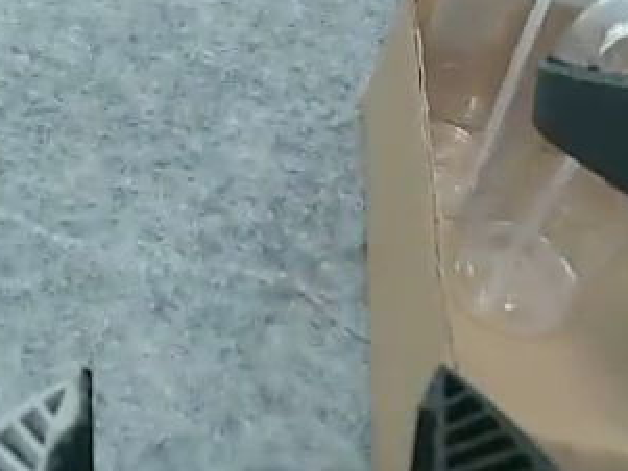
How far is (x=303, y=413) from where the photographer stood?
0.270m

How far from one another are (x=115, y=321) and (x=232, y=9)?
0.162 metres

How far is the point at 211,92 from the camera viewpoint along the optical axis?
34.6 cm

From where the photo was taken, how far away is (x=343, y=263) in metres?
0.308

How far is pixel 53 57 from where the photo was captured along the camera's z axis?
33.4cm

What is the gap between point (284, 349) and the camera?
0.282 meters

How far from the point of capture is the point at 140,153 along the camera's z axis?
0.316 meters

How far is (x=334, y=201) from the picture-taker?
0.325 metres

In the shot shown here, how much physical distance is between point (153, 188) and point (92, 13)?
0.295 ft

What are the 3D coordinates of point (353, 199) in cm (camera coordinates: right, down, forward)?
(1.3, -1.3, 32.8)

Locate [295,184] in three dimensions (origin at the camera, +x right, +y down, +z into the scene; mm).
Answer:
(-7, -18, 326)

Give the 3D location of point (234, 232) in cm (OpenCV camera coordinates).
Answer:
(-2.6, -0.1, 30.5)

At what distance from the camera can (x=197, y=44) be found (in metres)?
0.361

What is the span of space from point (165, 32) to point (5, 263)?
128 millimetres

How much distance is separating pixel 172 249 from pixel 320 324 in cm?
5.2

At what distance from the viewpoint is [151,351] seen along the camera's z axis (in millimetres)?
269

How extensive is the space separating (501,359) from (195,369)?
0.103 m

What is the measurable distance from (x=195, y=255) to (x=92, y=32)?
0.356ft
